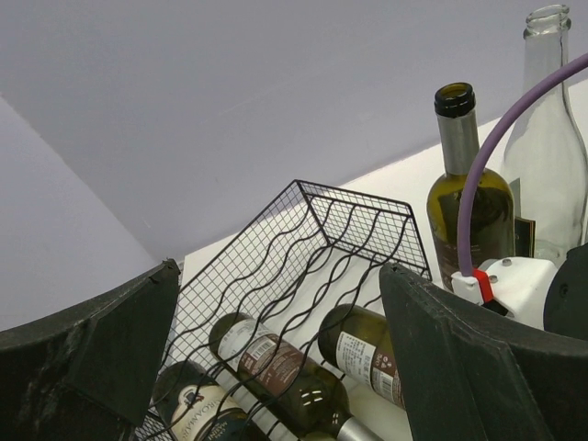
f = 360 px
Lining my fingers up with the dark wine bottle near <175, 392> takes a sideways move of 14 centimeters to the left.
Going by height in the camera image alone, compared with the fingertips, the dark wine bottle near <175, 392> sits lower.
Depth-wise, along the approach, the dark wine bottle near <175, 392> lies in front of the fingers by 4 centimeters.
